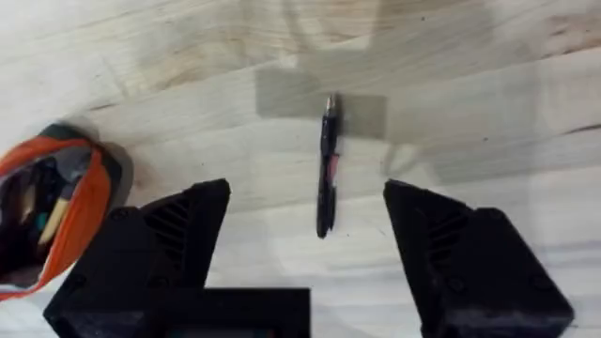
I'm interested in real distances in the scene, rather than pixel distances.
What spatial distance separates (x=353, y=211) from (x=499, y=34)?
0.182m

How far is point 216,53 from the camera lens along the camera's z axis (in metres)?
0.267

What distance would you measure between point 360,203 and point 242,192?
0.113 meters

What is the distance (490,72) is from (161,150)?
0.932 feet

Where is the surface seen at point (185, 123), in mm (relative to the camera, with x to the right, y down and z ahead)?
(-106, -36, 306)

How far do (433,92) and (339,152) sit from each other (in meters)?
0.087

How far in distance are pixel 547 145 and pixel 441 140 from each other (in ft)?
0.250

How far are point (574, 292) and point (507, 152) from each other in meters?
0.173

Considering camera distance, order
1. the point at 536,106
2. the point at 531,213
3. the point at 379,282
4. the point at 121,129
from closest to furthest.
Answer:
the point at 536,106 → the point at 531,213 → the point at 121,129 → the point at 379,282

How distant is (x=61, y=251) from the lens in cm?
28.7

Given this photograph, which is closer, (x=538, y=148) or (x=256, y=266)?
(x=538, y=148)

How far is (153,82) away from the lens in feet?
0.951

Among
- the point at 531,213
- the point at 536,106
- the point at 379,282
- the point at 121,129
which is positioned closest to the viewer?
the point at 536,106

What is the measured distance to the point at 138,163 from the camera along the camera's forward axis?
1.114ft

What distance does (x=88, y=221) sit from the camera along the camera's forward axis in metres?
0.311

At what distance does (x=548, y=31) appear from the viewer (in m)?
0.219

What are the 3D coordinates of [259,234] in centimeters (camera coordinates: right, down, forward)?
(-4.7, 7.4, 36.0)

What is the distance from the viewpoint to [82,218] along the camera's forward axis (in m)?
0.301

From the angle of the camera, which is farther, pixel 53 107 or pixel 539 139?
pixel 53 107

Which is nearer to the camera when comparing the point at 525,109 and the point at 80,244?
the point at 525,109

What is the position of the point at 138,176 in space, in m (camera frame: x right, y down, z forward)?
(-0.168, 0.012, 0.349)

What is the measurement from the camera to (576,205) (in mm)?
278

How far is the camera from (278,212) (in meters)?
0.340
